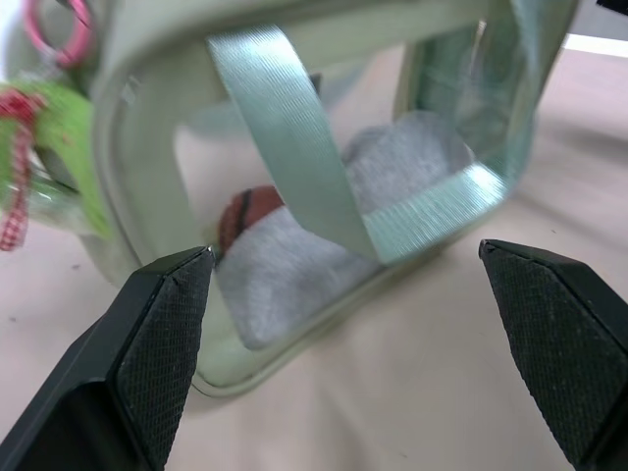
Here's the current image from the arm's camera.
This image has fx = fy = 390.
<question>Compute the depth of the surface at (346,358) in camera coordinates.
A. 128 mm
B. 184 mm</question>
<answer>B.</answer>
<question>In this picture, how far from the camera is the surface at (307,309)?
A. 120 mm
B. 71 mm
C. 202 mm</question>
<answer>C.</answer>
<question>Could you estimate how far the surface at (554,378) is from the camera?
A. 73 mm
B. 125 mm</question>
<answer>A.</answer>
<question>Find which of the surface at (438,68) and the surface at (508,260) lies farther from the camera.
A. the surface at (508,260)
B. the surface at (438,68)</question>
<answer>B.</answer>
